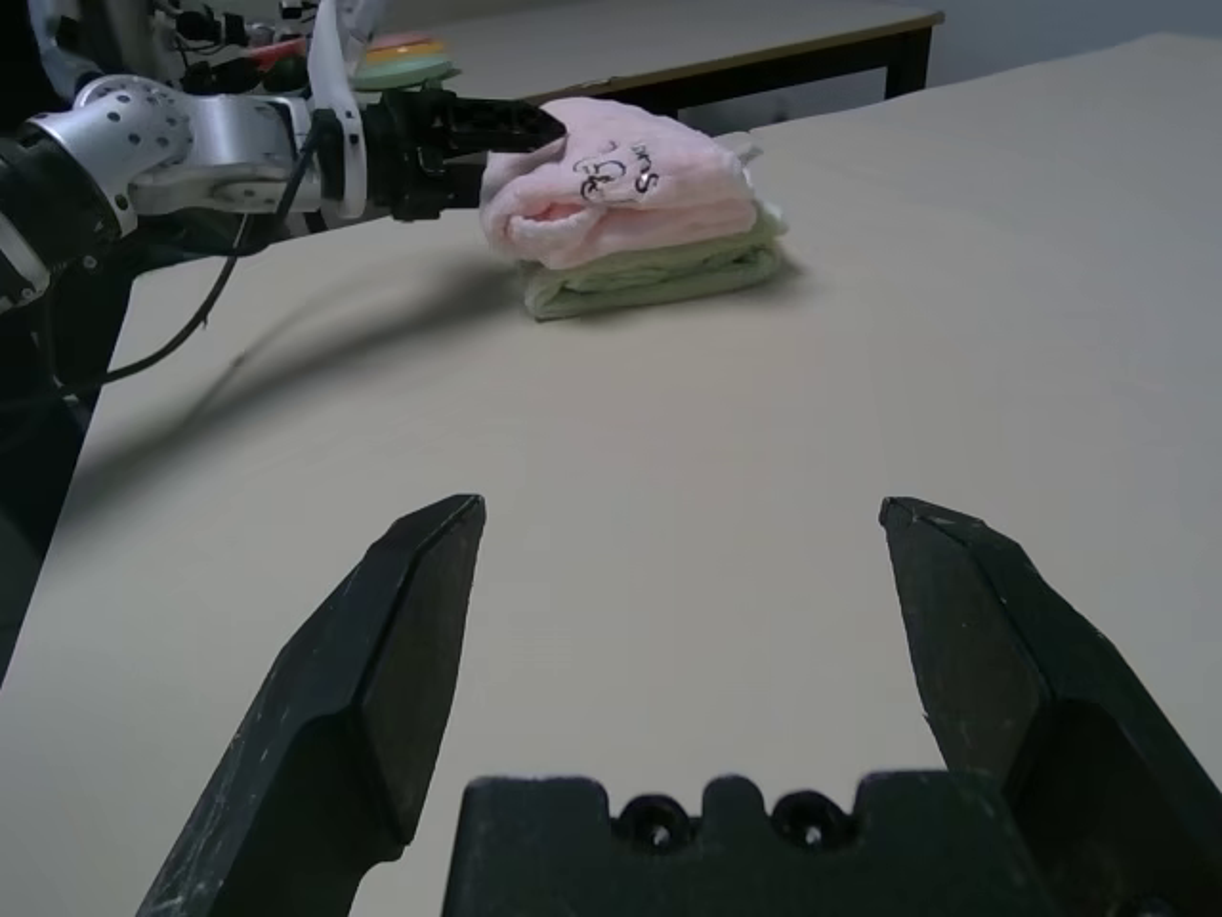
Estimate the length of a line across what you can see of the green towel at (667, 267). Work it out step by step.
Real span ≈ 16.9 cm
Endpoints: (528, 304), (776, 240)
Apparent span = sqrt((776 - 528)^2 + (304 - 240)^2) = 256 px
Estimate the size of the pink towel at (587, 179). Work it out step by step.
Real span ≈ 14.9 cm
Endpoints: (483, 200), (727, 151)
Apparent span = sqrt((727 - 483)^2 + (200 - 151)^2) = 249 px
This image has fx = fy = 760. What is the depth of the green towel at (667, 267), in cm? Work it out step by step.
Depth = focal length * real span / apparent span = 760 * 16.9 / 256 = 50.2 cm
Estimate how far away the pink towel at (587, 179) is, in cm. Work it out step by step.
Depth = focal length * real span / apparent span = 760 * 14.9 / 249 = 45.5 cm
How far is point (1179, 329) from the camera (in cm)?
40.7
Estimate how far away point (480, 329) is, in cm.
47.9
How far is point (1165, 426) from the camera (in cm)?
34.0
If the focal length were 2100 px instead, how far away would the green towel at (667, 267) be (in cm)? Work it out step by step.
Depth = focal length * real span / apparent span = 2100 * 16.9 / 256 = 138.6 cm
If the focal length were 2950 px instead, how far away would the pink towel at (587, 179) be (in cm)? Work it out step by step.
Depth = focal length * real span / apparent span = 2950 * 14.9 / 249 = 176.5 cm
